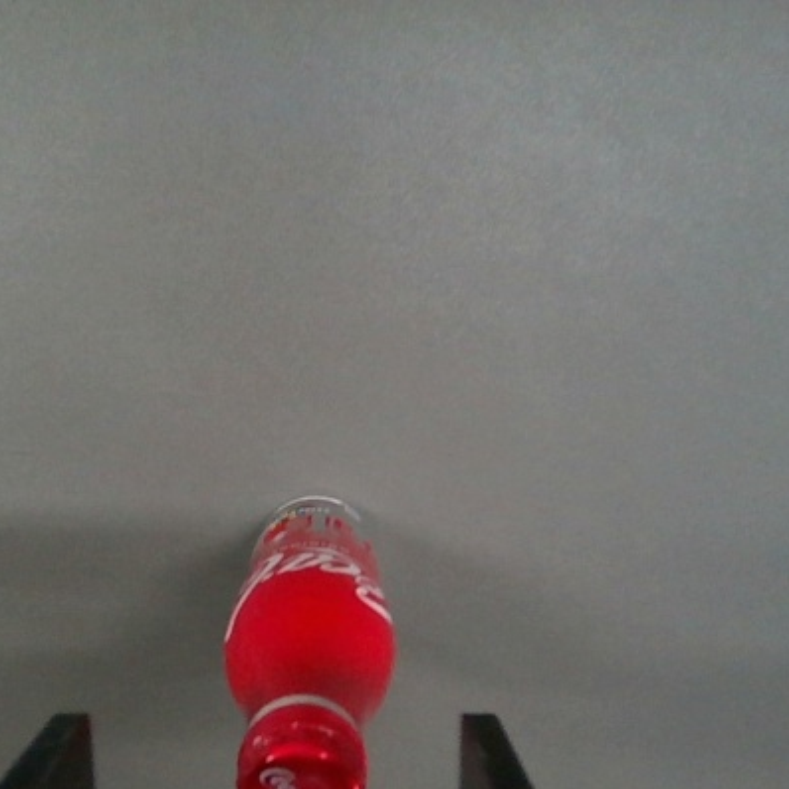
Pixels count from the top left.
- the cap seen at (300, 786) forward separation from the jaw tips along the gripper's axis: 1 centimetre.
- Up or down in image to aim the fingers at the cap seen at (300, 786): Down.
